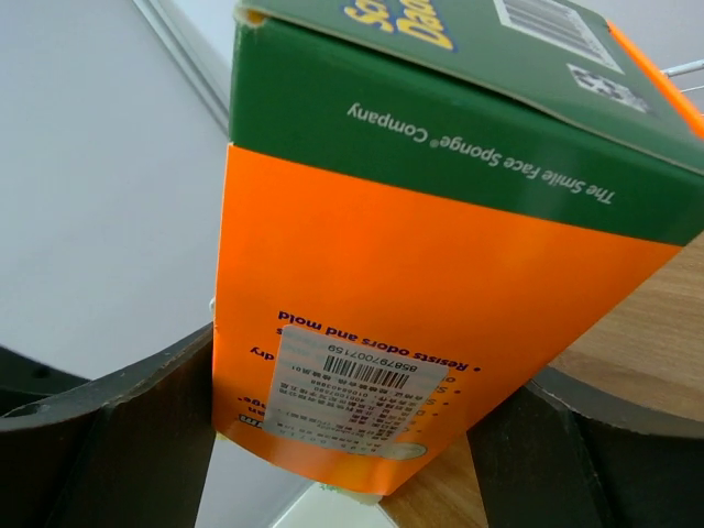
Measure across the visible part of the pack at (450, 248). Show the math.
True size ≈ 7.0 cm
Endpoints: (219, 248), (682, 248)
Apparent size = 682 - 219 = 463 px
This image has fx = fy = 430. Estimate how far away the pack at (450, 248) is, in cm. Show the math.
Distance = focal length · true size / apparent size = 430 · 7.0 / 463 = 6.5 cm
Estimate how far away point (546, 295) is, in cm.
7.0
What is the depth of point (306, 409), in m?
0.104
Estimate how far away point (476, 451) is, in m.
0.120
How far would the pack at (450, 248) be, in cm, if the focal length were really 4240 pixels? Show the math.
Distance = focal length · true size / apparent size = 4240 · 7.0 / 463 = 64.1 cm
